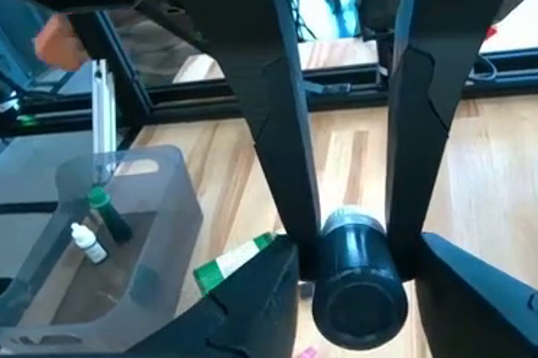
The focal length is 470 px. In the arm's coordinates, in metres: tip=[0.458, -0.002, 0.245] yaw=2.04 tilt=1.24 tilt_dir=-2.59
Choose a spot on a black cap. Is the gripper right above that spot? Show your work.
Black cap: at (359, 300)
Spot straight below the gripper: (366, 257)
Gap right in the image: about -0.002 m
Gap up in the image: about -0.017 m
Image right, in the arm's axes = (cos(yaw), sin(yaw)) = (cos(2.04), sin(2.04)) = (-0.452, 0.892)
Image up, in the arm's axes = (-sin(yaw), cos(yaw)) = (-0.892, -0.452)
Move = gap right * image right + gap up * image up = -0.002 * (-0.452, 0.892) + (-0.017) * (-0.892, -0.452) = (0.016, 0.006) m
New position = tip + move = (0.458, -0.002) + (0.016, 0.006) = (0.474, 0.004) m
Length of the move = sqrt(0.016^2 + 0.006^2) = 0.017 m
Lined up (within 0.02 m)? 0.017 < 0.02, so yes
